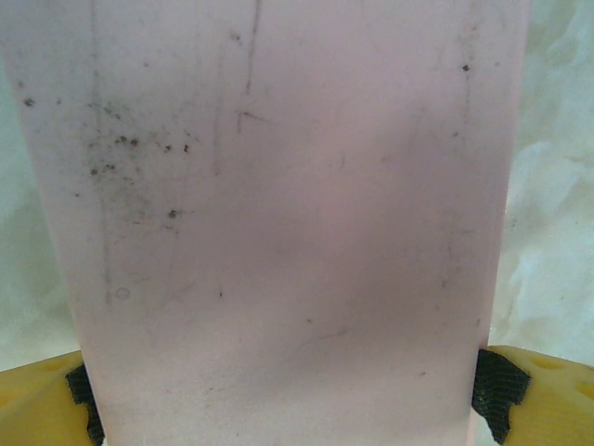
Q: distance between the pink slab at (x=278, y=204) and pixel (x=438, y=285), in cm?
approx. 4.0 cm
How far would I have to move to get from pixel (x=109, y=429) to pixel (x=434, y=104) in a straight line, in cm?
approx. 9.6 cm
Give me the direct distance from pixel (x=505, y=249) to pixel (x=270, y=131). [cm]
approx. 8.4 cm
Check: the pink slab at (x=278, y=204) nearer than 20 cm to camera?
yes
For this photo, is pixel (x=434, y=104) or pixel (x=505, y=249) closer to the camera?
pixel (x=434, y=104)
